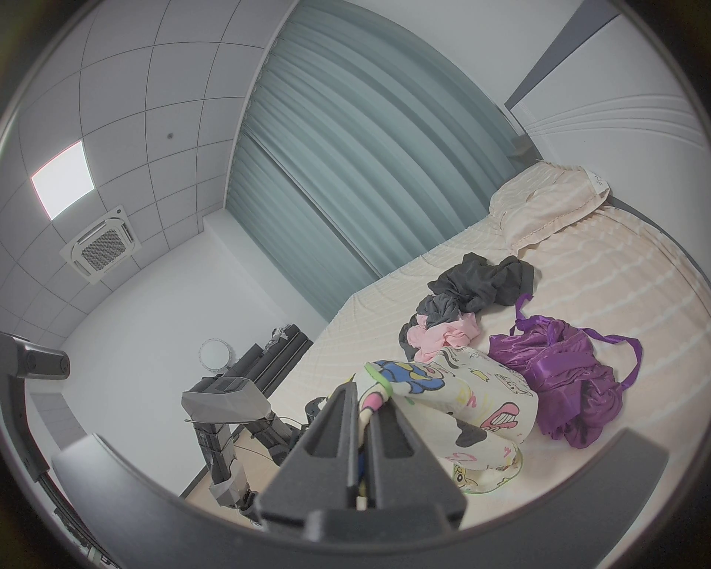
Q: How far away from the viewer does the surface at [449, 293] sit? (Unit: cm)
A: 55 centimetres
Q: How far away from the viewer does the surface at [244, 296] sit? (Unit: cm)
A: 301 centimetres
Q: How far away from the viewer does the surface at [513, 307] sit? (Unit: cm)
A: 41 centimetres
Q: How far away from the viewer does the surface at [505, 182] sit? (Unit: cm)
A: 109 centimetres
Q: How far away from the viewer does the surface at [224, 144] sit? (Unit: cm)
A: 184 centimetres
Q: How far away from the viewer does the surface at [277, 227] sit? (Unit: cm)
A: 253 centimetres
